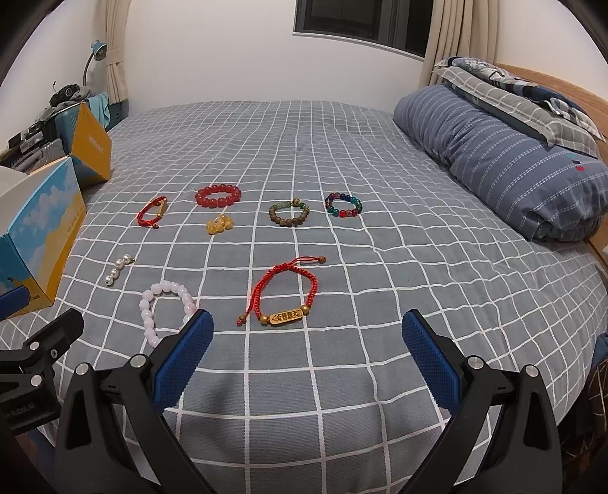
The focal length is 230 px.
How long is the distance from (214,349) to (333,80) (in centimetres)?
121.5

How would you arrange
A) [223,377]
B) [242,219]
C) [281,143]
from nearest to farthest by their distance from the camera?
[223,377] < [242,219] < [281,143]

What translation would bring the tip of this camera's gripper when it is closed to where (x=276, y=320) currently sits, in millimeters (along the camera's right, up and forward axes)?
(-29, -24, 58)

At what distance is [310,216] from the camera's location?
322 millimetres

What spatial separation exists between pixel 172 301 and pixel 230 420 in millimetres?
125

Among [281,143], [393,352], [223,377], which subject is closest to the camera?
[223,377]

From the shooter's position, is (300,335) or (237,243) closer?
(300,335)

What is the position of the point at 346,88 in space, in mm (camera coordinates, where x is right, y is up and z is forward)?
(183, 800, 972)

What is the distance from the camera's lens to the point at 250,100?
0.99 m

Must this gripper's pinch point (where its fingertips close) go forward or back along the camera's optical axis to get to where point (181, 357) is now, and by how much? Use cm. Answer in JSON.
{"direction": "back", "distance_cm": 5.7}

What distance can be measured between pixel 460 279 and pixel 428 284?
2.22 inches

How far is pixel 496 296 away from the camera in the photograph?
23.0 cm

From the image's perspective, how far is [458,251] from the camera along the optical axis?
28.9 centimetres

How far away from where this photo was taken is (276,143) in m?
0.63

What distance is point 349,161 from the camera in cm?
55.5

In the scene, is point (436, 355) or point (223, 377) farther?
point (223, 377)

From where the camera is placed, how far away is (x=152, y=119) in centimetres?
81.2

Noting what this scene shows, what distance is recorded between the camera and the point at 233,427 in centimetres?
11.7

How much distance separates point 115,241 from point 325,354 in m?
0.30

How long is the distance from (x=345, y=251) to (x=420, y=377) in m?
0.16

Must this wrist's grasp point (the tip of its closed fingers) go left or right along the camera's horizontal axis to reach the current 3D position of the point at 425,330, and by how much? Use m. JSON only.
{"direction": "right", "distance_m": 0.049}

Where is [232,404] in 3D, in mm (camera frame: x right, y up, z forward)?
(-54, -109, 131)

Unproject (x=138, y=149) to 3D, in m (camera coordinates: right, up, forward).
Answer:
(-0.579, 0.329, 0.581)

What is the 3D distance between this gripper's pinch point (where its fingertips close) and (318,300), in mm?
86

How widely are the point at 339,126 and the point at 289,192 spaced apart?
2.027 feet

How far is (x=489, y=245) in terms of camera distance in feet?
1.00

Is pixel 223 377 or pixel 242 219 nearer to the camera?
pixel 223 377
